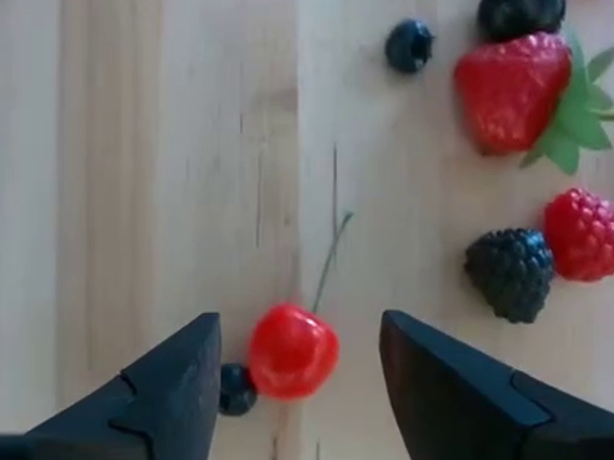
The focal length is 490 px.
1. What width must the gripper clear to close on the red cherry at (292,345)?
About 2 cm, judging by the image.
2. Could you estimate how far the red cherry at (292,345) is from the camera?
About 13 cm from the camera.
